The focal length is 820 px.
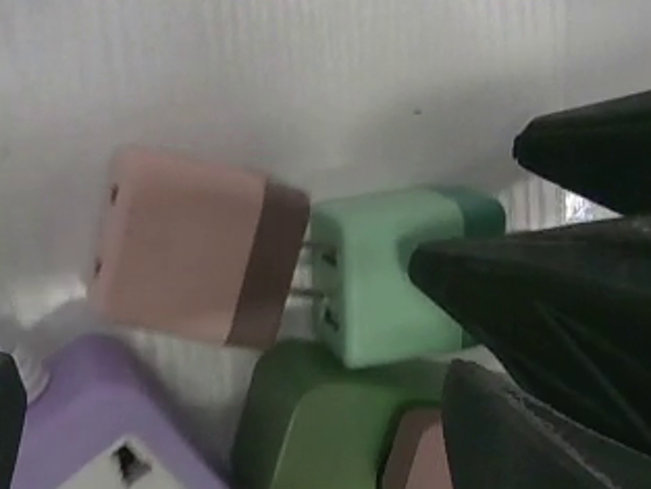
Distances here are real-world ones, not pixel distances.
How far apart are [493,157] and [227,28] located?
8.6 centimetres

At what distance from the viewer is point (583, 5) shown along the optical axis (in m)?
0.238

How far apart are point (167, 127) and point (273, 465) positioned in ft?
0.295

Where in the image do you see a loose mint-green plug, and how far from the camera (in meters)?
(396, 273), 0.203 meters

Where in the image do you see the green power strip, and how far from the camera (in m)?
(331,435), 0.209 m

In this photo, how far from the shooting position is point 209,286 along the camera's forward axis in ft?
0.617

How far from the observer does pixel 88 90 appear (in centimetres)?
19.2

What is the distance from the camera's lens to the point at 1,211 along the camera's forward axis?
7.53 inches

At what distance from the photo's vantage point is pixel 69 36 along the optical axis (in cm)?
18.8

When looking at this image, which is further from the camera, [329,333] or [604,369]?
[329,333]

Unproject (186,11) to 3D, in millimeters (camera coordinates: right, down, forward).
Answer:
(-34, -56, 197)

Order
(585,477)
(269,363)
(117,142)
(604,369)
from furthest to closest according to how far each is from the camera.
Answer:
1. (269,363)
2. (117,142)
3. (604,369)
4. (585,477)

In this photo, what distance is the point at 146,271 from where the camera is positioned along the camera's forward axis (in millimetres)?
183

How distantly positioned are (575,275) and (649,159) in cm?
5.8

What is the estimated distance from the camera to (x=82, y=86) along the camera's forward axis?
192mm

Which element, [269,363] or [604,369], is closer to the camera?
[604,369]

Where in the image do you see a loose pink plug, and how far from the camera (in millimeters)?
[198, 244], 185 millimeters

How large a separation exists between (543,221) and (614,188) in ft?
0.138

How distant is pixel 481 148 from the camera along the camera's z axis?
23.7cm

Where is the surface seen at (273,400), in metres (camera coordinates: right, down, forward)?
(-0.014, 0.042, 0.215)
